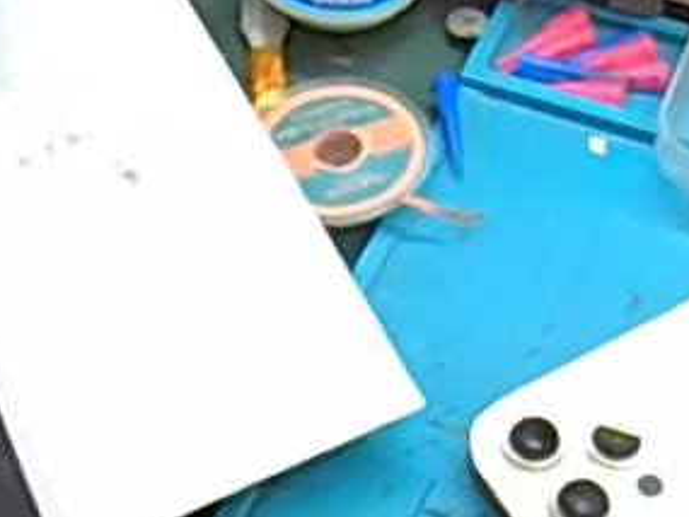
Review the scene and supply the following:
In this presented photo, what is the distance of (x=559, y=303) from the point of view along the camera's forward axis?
0.36 metres

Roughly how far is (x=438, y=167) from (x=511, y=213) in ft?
0.07

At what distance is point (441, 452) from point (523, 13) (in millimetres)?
135

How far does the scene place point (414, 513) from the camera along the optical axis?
1.084 ft

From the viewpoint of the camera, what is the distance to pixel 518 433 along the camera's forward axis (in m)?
0.33

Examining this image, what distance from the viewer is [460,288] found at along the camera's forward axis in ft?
1.20

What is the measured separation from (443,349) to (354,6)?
0.11 m

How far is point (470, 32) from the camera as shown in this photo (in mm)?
414

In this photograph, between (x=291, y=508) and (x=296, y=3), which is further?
(x=296, y=3)

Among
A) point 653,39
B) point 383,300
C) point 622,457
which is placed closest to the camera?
point 622,457

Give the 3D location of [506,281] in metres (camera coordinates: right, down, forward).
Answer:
(0.038, 0.005, 0.367)

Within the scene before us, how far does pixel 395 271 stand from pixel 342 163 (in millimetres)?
32

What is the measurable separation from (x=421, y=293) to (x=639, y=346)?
0.177 feet

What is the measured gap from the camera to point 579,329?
1.172ft

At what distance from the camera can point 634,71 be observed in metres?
0.40

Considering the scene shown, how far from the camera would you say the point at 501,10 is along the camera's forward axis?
1.361ft

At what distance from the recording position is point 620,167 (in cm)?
38.5

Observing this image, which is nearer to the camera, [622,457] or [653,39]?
[622,457]

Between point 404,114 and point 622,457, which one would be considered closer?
point 622,457

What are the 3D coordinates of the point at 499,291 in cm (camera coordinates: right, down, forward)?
(3.6, 0.8, 36.5)

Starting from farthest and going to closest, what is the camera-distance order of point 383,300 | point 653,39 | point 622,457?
point 653,39 > point 383,300 > point 622,457

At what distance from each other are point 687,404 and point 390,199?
0.09 metres

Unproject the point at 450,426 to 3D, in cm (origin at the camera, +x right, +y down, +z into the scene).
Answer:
(2.3, 3.7, 34.1)
